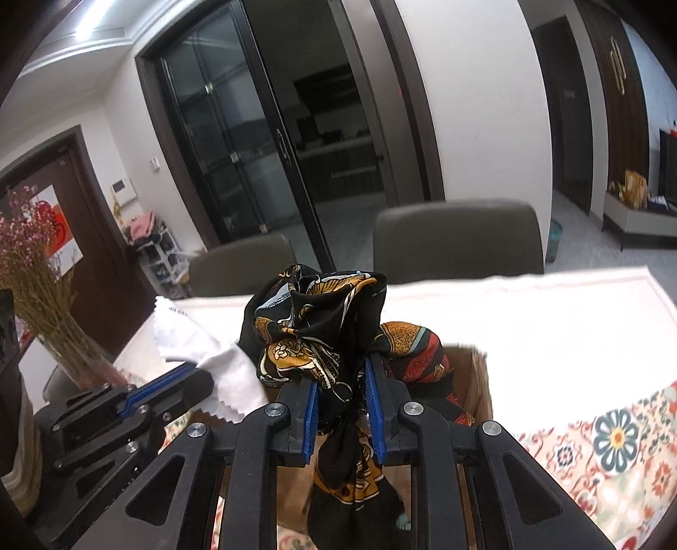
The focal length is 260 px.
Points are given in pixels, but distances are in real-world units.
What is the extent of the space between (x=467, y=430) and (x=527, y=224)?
1.720 feet

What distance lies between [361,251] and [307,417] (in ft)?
7.04

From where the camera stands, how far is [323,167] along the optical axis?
3.06 m

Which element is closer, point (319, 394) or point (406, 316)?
point (319, 394)

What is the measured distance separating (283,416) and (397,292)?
17.08 inches

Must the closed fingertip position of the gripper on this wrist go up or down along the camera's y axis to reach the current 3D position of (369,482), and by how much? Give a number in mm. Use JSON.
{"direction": "down", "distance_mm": 53}

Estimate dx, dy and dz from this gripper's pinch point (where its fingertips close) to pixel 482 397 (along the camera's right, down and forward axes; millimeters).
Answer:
(94, 35, 18)

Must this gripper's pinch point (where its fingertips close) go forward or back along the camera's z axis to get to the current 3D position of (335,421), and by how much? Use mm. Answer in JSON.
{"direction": "back", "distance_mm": 26}

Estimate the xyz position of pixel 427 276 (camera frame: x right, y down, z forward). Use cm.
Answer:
(17.6, -3.1, 52.3)

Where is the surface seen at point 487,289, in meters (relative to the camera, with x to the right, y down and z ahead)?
(0.261, -0.004, 0.419)

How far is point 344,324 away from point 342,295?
0.037 ft

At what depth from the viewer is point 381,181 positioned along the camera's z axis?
9.812 feet

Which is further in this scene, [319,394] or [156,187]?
[156,187]

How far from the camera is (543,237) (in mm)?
1090

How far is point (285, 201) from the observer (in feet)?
4.87

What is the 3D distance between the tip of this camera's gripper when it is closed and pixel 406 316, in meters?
0.32

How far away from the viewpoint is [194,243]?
5.520 feet

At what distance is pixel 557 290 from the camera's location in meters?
0.36

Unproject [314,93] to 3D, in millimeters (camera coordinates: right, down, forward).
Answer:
(-348, -2476, 2563)

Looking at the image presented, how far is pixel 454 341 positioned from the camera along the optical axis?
36.2cm

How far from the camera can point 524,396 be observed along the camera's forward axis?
0.830ft

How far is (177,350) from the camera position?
13.0 centimetres

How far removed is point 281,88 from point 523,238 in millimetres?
3463

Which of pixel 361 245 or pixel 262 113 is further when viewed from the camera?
pixel 361 245

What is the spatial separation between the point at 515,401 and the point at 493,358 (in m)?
0.08

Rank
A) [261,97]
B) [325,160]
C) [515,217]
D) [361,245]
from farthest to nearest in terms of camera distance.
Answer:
[325,160], [361,245], [261,97], [515,217]

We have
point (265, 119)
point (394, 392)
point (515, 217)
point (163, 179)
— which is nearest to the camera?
point (394, 392)
